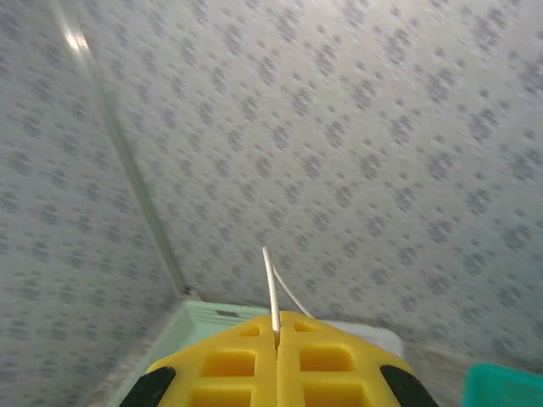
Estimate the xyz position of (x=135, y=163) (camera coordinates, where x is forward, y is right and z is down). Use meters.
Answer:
(0.936, -0.389, -0.115)

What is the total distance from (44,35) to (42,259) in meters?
0.511

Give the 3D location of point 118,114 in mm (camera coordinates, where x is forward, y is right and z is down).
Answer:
(872, -408, -236)

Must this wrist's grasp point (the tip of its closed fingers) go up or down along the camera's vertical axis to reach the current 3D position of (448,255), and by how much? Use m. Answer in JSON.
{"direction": "down", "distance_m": 0.062}

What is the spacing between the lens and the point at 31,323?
2.449 ft

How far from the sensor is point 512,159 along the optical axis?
492 mm

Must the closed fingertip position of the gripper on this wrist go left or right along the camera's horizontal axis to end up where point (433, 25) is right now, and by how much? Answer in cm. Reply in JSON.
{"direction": "right", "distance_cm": 22.6}

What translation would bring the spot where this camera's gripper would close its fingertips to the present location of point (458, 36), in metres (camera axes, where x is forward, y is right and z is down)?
(0.359, 0.256, -0.267)

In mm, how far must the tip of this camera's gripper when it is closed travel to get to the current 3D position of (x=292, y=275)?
776

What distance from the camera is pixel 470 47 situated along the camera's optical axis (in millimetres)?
452

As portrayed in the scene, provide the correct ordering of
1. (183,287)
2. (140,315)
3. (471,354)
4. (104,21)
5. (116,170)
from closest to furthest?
(471,354), (104,21), (116,170), (140,315), (183,287)

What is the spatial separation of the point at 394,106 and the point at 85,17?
0.728 m

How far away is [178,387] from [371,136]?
575 millimetres

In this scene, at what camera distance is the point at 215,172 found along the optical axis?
806 millimetres

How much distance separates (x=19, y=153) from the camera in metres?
0.715

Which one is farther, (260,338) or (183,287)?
(183,287)

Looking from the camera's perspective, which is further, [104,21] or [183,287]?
[183,287]

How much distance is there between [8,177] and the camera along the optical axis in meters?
0.697

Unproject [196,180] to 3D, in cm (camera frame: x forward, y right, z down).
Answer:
(85.0, -19.5, -6.1)

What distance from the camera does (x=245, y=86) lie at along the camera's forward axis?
2.132 ft

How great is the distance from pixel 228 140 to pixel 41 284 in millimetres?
547

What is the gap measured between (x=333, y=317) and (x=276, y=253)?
0.727ft

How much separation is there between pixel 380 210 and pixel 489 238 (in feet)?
0.611

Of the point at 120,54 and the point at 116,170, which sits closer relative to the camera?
the point at 120,54

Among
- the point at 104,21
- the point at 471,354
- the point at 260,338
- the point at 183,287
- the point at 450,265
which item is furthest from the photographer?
the point at 183,287

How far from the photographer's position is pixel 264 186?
75.0 centimetres

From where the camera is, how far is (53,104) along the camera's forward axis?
768 millimetres
